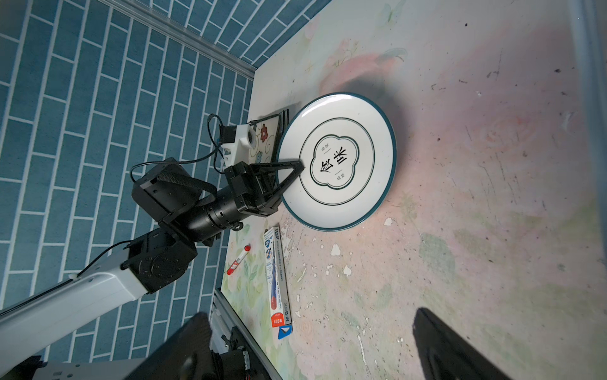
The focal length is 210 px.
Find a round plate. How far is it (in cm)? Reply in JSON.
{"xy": [340, 133], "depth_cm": 30.7}
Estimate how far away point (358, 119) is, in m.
0.289
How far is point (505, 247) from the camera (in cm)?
18.9
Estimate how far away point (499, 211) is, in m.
0.195
